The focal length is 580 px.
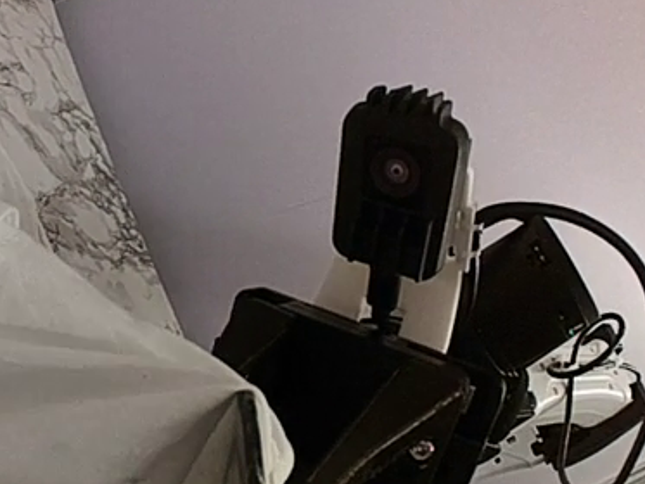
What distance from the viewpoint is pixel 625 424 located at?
0.44m

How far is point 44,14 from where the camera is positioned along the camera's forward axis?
679 mm

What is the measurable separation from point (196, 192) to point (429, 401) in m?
0.65

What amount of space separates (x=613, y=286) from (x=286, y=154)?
494 millimetres

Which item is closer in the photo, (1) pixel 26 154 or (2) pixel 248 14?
(1) pixel 26 154

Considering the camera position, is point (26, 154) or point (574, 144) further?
point (574, 144)

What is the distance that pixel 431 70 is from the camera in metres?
0.76

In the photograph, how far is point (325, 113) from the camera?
762 mm

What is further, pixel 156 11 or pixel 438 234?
pixel 156 11

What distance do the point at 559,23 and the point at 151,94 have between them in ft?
1.93

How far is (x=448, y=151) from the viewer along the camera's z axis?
156 mm

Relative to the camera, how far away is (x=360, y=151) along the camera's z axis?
0.543 feet

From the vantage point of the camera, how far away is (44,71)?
0.60 metres

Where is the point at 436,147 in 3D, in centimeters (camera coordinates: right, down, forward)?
(3.1, -2.6, 15.7)

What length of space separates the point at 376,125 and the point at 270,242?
24.01 inches

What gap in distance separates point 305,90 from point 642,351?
0.61 meters

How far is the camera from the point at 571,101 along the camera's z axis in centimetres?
75.9

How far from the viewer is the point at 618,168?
0.76 metres

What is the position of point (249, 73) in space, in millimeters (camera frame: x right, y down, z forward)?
(-95, -228, 763)

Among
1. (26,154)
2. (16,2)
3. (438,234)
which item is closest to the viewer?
(438,234)

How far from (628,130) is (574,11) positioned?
0.612 feet

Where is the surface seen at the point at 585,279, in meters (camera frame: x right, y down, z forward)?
(0.369, 0.048, 0.762)

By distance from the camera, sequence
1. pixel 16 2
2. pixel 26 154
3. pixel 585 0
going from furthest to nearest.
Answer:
pixel 585 0 → pixel 16 2 → pixel 26 154
